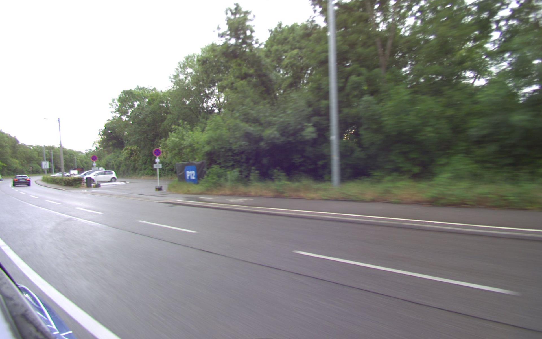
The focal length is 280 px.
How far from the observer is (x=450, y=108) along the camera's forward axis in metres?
11.2

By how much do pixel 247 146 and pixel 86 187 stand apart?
21.1 m

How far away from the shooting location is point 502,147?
378 inches

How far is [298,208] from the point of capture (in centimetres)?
1039

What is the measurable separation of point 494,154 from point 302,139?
754cm

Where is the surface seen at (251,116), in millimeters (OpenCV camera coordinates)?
(-832, -2766, 15491)

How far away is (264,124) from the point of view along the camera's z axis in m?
16.0

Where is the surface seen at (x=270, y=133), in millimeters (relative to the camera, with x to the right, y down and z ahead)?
(150, -1598, 13146)

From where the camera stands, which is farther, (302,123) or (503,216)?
(302,123)

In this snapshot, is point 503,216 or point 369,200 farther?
point 369,200

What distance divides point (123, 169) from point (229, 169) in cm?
4738

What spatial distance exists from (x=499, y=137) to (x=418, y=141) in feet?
8.36

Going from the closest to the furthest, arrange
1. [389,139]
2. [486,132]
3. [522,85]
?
[522,85]
[486,132]
[389,139]

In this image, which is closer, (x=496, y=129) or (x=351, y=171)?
(x=496, y=129)

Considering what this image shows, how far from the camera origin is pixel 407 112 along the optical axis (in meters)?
11.3

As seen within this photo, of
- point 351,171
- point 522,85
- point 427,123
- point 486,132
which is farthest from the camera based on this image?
point 351,171

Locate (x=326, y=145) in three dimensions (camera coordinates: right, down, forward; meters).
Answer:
(2.86, -1.08, 13.58)

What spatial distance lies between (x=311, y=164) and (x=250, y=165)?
13.1 feet

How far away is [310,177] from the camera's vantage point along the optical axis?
15436 mm

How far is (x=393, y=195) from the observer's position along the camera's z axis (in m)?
10.1

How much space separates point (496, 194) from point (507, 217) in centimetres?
157

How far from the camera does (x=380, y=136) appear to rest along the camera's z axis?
38.1 ft

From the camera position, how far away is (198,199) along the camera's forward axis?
55.8 ft
